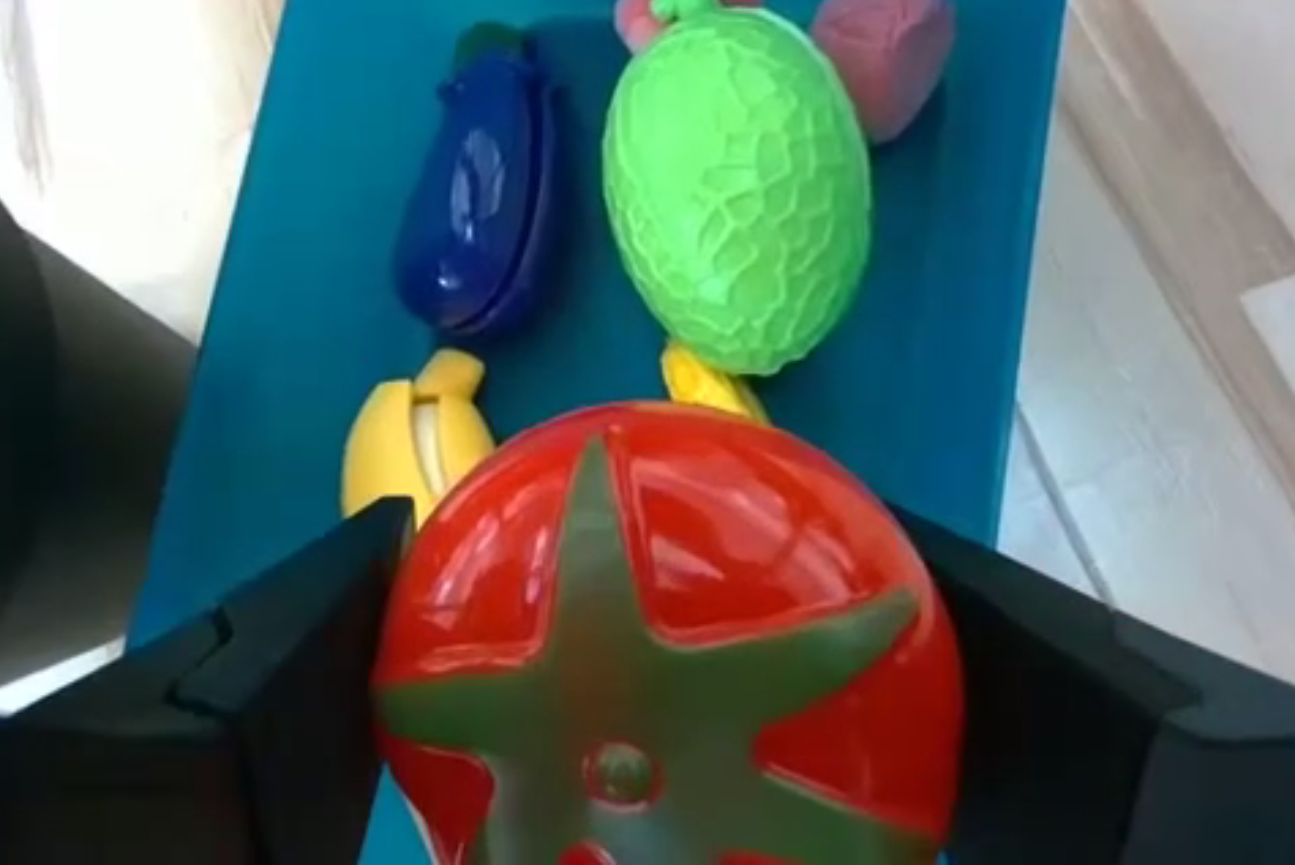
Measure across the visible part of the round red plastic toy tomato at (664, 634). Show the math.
Physical size ~ 4.8 cm
Edges: (385, 634), (950, 634)
Size in pixels = 950 - 385 = 565 px
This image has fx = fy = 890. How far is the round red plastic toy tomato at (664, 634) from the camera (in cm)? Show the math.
Distance from the camera = focal length * physical size / size in pixels = 890 * 4.8 / 565 = 7.6 cm
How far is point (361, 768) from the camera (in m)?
0.09
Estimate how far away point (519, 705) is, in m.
0.07
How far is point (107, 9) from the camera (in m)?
0.28
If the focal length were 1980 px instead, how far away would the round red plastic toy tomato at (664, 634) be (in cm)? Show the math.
Distance from the camera = focal length * physical size / size in pixels = 1980 * 4.8 / 565 = 16.8 cm
